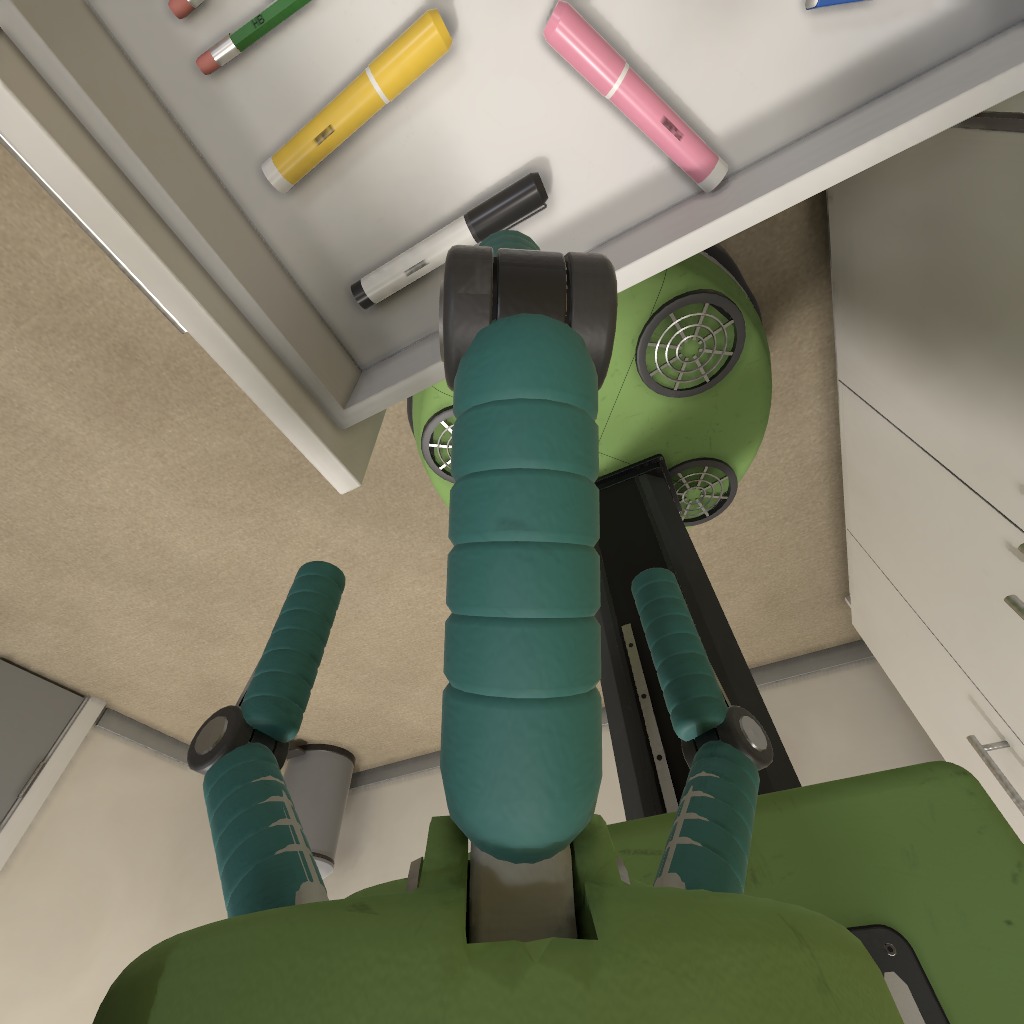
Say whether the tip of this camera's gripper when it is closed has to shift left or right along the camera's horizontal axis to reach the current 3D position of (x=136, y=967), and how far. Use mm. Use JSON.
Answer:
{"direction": "left", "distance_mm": 27}

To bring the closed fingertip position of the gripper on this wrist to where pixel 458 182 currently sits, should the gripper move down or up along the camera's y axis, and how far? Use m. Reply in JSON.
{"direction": "up", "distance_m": 0.195}

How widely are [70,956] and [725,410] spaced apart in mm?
2108

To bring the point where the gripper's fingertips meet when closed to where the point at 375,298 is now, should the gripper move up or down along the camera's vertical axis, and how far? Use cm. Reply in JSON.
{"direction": "up", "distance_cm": 13.7}

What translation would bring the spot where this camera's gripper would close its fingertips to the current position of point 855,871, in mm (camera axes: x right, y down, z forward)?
(153, 158, 80)

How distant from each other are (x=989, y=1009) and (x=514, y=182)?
421 mm

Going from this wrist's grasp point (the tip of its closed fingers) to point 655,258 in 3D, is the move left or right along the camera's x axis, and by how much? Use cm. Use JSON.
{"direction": "right", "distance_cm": 8.4}

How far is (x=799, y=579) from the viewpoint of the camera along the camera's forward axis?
129.4 centimetres

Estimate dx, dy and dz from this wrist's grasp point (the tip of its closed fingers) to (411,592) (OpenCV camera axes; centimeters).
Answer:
(-25.9, 21.3, 114.7)

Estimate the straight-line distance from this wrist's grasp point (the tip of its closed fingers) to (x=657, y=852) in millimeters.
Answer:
225

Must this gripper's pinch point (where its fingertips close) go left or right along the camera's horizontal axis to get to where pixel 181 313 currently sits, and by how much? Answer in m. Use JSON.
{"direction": "left", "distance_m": 0.169}

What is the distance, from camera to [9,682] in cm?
139.6

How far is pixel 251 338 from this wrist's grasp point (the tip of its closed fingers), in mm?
231

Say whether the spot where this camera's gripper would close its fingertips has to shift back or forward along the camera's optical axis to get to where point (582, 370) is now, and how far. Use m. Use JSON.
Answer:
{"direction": "back", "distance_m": 0.088}

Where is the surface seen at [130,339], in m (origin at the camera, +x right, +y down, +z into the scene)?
(-0.649, -0.293, 0.830)

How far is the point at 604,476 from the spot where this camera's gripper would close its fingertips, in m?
0.635

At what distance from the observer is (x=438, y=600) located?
51.28 inches

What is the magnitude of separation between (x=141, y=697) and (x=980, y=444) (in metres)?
2.110

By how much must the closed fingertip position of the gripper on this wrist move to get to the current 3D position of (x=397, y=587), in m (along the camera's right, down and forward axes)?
(-0.292, 0.198, 1.133)

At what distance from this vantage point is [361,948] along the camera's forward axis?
32 mm
